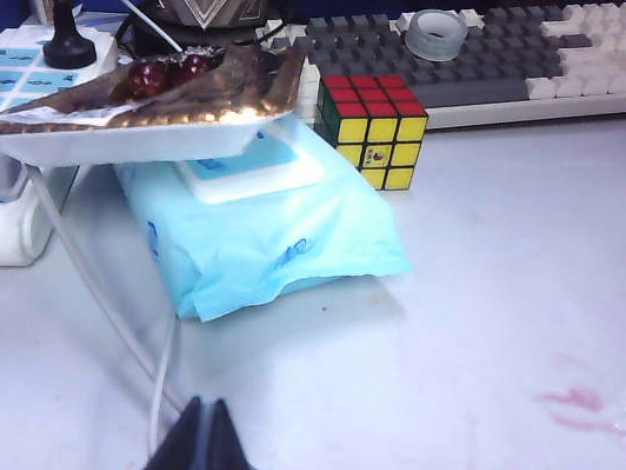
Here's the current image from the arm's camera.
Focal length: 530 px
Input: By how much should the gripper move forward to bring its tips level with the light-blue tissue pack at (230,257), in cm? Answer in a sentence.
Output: Moving straight along its axis, the tool tip reaches the level of the light-blue tissue pack at (230,257) after 13.4 cm.
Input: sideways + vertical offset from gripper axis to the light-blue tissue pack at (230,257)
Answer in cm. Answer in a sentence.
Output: The in-plane displacement from the gripper axis to the light-blue tissue pack at (230,257) amounts to 0.6 cm to the left and 6.6 cm down.
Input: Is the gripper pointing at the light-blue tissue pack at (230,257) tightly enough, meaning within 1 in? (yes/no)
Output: No
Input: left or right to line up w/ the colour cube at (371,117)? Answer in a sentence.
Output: To reach the colour cube at (371,117), the hand has to go right.
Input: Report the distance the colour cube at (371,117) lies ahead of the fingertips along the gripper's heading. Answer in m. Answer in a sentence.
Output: Looking down the gripper's axis, the fingertips are behind the colour cube at (371,117) by 0.234 m.
